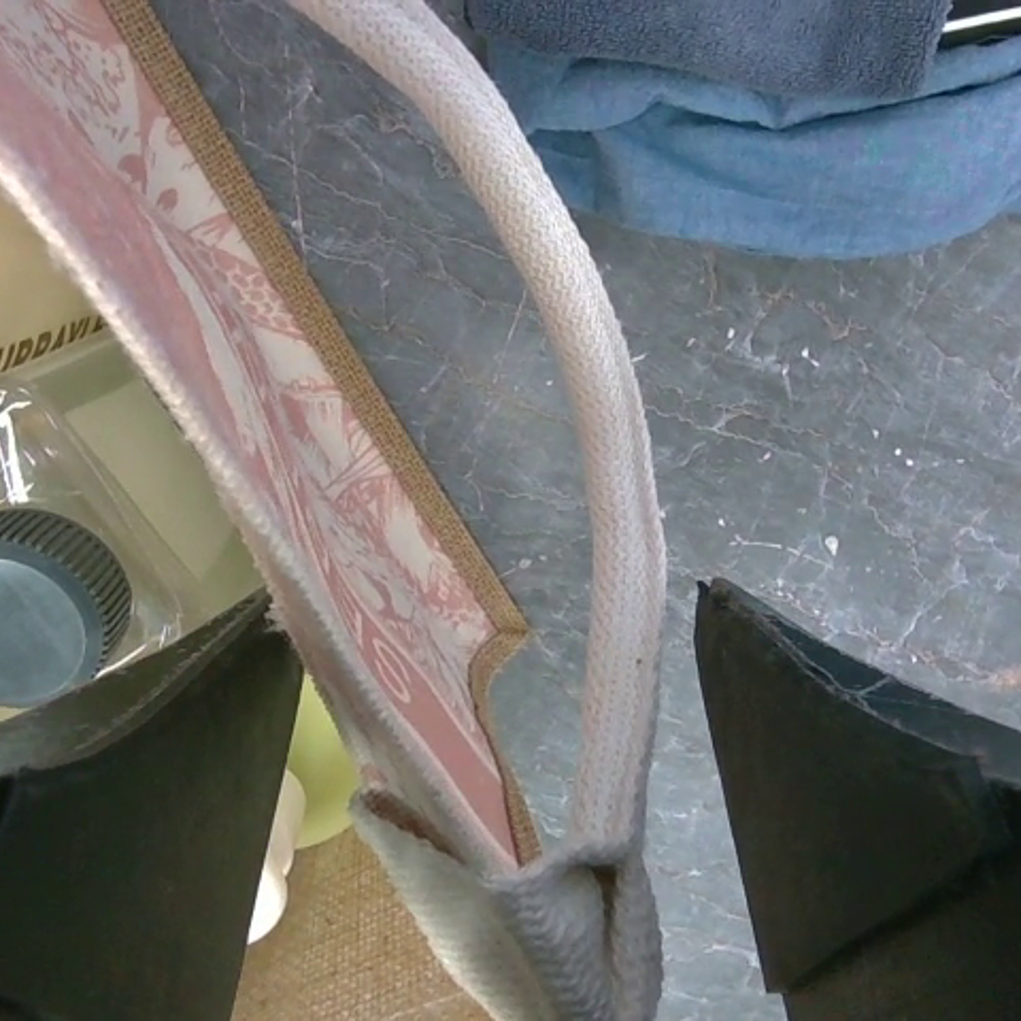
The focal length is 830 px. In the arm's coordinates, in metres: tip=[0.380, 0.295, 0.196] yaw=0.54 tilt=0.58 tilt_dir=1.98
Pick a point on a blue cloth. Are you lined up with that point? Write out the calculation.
Blue cloth: at (671, 154)
Going straight down, the gripper lands at: (462, 412)
Error right in the image ≈ 0.067 m
Error up in the image ≈ 0.090 m
Image right, in the arm's axes = (cos(yaw), sin(yaw)) = (cos(0.54), sin(0.54)) = (0.858, 0.514)
Image up, in the arm's axes = (-sin(yaw), cos(yaw)) = (-0.514, 0.858)
Move = error right × image right + error up × image up = 0.067 × (0.858, 0.514) + 0.090 × (-0.514, 0.858) = (0.011, 0.112) m
Target = tip + move = (0.380, 0.295) + (0.011, 0.112) = (0.391, 0.407) m
Length of the move = √(0.011² + 0.112²) = 0.113 m
Lined up (within 0.02 m)? 0.113 ≥ 0.02, so no
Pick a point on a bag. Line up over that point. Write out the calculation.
Bag: at (311, 437)
Going straight down, the gripper lands at: (462, 412)
Error right in the image ≈ -0.056 m
Error up in the image ≈ -0.005 m
Image right, in the arm's axes = (cos(yaw), sin(yaw)) = (cos(0.54), sin(0.54)) = (0.858, 0.514)
Image up, in the arm's axes = (-sin(yaw), cos(yaw)) = (-0.514, 0.858)
Move = error right × image right + error up × image up = -0.056 × (0.858, 0.514) + (-0.005) × (-0.514, 0.858) = (-0.045, -0.033) m
Target = tip + move = (0.380, 0.295) + (-0.045, -0.033) = (0.335, 0.262) m
Length of the move = √((-0.045)² + (-0.033)²) = 0.056 m
Lined up already (within 0.02 m)? 0.056 ≥ 0.02, so no
